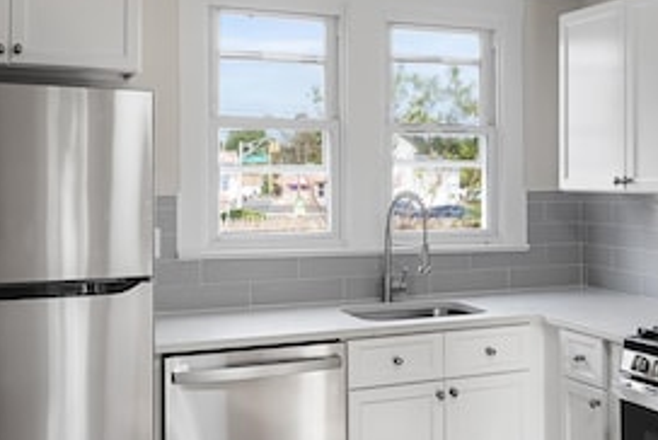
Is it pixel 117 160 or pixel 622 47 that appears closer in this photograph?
pixel 117 160

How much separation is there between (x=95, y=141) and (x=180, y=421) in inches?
38.7

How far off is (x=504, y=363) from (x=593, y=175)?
2.88 feet

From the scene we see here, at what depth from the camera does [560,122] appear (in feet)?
12.8

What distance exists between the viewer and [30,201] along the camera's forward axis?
104 inches

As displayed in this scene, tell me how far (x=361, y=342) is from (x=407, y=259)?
843 millimetres

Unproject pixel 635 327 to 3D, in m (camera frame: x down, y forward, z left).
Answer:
(0.39, 3.11, -1.10)

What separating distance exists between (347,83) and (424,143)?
0.49 m

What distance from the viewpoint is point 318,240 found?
12.8ft

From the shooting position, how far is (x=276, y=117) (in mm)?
3832

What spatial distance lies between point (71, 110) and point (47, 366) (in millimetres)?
746

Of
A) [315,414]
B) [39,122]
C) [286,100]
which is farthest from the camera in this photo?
[286,100]

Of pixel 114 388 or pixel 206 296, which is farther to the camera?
pixel 206 296

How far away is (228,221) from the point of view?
3.78 m

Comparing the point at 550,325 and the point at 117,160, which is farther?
the point at 550,325

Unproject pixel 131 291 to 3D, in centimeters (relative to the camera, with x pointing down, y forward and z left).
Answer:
(21, 277, 59)

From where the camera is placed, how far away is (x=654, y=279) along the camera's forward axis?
385 centimetres

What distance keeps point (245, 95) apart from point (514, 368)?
158cm

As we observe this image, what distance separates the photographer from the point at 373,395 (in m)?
3.27

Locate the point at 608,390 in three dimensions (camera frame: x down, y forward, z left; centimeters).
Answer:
(60, 309, -99)

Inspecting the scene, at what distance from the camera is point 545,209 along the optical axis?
14.1 feet

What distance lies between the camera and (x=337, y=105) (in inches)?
154

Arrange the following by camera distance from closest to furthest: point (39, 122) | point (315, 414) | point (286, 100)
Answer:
1. point (39, 122)
2. point (315, 414)
3. point (286, 100)
